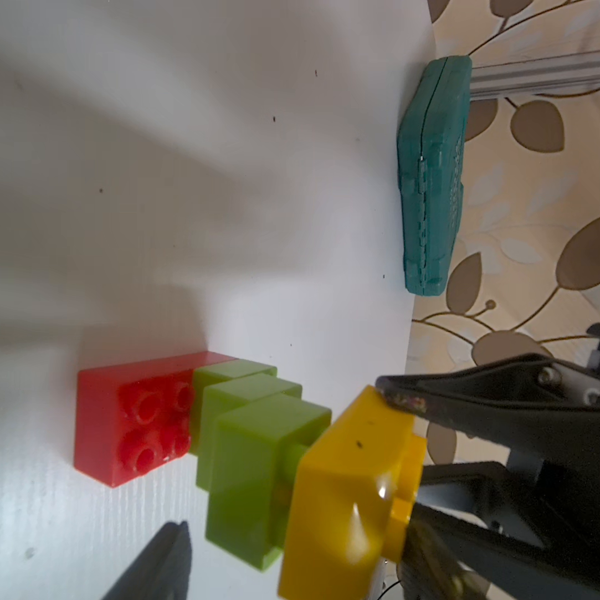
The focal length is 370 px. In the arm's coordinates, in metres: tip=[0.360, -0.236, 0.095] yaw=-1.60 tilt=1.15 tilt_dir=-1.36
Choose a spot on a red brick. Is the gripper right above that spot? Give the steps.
Red brick: at (135, 426)
Spot straight below the gripper: (132, 480)
Gap right in the picture ≈ 0.005 m
Gap up in the picture ≈ 0.015 m
Picture right, in the arm's axes = (cos(yaw), sin(yaw)) = (cos(-1.60), sin(-1.60)) = (-0.029, -1.000)
Picture up, in the arm's axes = (-sin(yaw), cos(yaw)) = (1.000, -0.029)
Move = gap right × picture right + gap up × picture up = 0.005 × (-0.029, -1.000) + 0.015 × (1.000, -0.029) = (0.015, -0.005) m
Goal = tip + move = (0.360, -0.236) + (0.015, -0.005) = (0.375, -0.241) m
Length of the move = √(0.015² + (-0.005)²) = 0.016 m
Lined up (within 0.02 m)? 0.016 < 0.02, so yes
